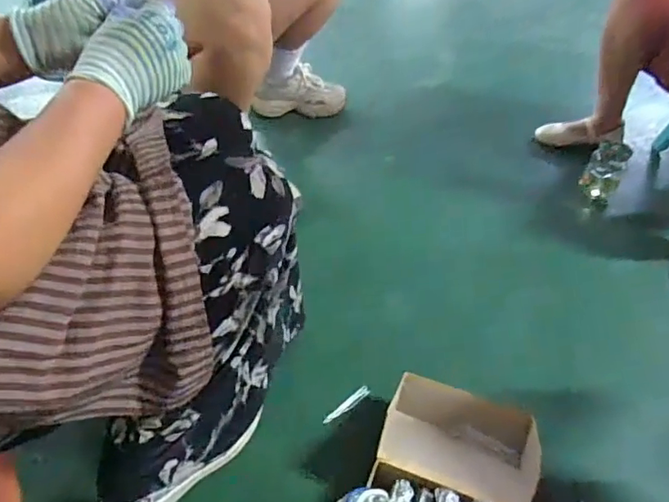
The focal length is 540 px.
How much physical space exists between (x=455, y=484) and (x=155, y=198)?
518mm

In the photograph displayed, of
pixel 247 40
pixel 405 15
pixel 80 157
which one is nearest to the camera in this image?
pixel 80 157

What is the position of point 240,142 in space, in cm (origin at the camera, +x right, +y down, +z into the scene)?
(-13.3, -15.4, 76.1)

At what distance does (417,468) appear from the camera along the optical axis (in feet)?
2.337

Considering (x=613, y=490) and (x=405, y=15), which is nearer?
(x=613, y=490)

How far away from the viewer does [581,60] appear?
2.188 m

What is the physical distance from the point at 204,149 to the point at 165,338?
27.1 cm

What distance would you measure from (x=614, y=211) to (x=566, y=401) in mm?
543

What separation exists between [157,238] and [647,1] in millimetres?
1124

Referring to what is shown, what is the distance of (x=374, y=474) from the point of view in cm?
71.4

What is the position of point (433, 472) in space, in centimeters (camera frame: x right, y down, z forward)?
(13.0, 29.2, 70.9)

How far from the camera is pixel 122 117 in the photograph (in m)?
0.522

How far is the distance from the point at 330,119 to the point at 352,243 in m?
0.576

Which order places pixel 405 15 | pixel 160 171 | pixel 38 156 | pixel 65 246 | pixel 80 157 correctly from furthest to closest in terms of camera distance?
pixel 405 15 → pixel 160 171 → pixel 65 246 → pixel 80 157 → pixel 38 156

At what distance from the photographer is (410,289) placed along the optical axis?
1.040m

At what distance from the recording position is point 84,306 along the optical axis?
52.6 cm

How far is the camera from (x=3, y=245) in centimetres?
38.4

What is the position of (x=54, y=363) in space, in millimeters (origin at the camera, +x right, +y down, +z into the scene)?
(-267, 107, 512)

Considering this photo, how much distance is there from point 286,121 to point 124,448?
1.044 meters

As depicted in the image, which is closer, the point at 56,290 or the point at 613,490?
the point at 56,290

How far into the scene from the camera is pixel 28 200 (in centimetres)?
39.9

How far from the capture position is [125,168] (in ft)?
2.144

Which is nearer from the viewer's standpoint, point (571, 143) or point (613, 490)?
point (613, 490)
